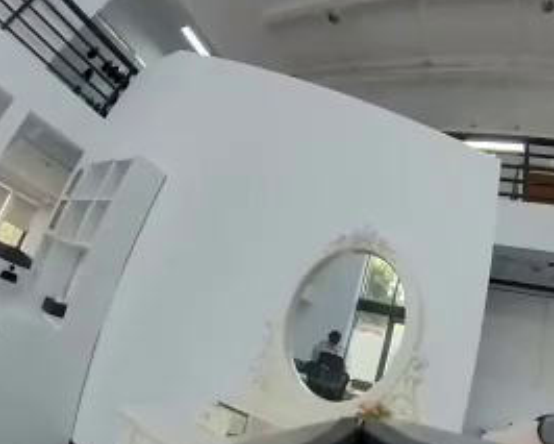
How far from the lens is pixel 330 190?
1.447 m

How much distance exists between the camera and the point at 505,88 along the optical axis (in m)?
4.815

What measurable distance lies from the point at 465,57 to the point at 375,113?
16.258ft

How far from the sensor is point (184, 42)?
5658mm

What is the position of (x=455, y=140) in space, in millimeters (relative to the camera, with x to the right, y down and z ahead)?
(778, -393, 1252)

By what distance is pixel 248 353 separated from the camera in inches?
48.93

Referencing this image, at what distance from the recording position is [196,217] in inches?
72.63

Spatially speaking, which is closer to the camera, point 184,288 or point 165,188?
point 184,288

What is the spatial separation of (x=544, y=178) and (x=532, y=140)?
54.2 centimetres

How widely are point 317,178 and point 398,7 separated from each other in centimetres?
502.3

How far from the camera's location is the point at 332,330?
43.86 inches

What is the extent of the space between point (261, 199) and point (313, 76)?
617.1cm

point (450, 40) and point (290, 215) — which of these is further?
point (450, 40)

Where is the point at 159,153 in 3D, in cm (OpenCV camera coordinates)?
(-92.2, -54.0, 249.5)

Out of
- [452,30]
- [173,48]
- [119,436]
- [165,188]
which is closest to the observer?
[119,436]

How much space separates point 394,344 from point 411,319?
106 millimetres

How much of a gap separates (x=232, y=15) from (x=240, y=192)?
5.278m

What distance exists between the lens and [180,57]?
11.727 feet

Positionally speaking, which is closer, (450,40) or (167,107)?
(167,107)

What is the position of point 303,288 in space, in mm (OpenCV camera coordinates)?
(99, 267, 1244)

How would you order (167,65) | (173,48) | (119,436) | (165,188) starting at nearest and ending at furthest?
(119,436) < (165,188) < (167,65) < (173,48)

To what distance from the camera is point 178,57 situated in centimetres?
360.4

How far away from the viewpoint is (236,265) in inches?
59.44
